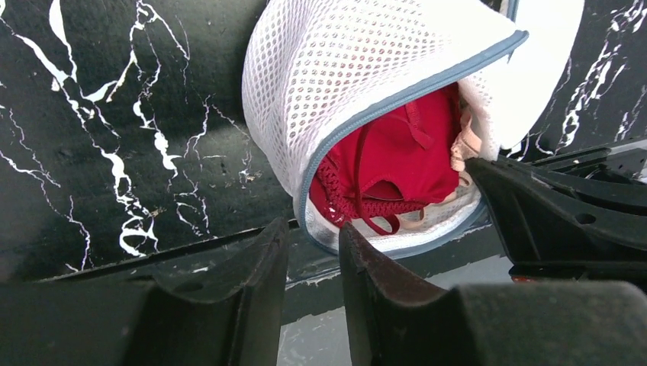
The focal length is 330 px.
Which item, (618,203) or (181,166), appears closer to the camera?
(618,203)

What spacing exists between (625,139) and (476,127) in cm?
35.0

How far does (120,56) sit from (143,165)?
7.3 cm

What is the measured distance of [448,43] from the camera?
0.464 ft

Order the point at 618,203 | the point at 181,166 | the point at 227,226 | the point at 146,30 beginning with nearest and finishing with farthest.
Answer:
1. the point at 618,203
2. the point at 146,30
3. the point at 181,166
4. the point at 227,226

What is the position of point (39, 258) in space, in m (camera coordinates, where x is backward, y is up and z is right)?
(-0.237, -0.053, -0.203)

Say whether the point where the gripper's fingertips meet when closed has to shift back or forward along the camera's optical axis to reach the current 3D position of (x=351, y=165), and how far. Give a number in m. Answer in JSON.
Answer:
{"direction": "forward", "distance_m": 0.038}

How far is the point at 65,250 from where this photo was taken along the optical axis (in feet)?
0.789

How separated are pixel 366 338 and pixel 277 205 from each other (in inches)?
8.80

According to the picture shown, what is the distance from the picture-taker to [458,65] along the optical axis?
13.7cm

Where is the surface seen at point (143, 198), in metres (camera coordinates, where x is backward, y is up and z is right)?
(-0.243, -0.009, -0.129)

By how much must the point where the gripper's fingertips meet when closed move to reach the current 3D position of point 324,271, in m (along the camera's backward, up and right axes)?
(-0.187, -0.070, 0.010)

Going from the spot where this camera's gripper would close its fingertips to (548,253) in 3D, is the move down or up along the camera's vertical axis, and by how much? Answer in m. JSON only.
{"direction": "down", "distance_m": 0.025}

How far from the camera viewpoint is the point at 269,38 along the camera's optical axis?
0.178 meters

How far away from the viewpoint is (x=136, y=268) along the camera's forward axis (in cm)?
26.8

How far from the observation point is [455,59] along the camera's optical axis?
0.453ft

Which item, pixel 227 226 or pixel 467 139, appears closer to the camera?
pixel 467 139

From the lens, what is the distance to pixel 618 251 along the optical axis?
170 mm

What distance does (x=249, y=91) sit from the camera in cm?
19.1

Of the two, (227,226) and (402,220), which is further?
(227,226)

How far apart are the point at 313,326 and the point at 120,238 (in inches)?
8.70

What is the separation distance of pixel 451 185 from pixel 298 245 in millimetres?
151

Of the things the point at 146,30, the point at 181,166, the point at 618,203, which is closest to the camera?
the point at 618,203

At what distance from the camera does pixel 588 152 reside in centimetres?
40.0

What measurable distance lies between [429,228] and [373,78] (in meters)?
0.106

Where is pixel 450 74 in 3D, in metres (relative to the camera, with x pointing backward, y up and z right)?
(-0.135, 0.046, 0.055)

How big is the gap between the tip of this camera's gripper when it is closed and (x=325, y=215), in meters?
0.033
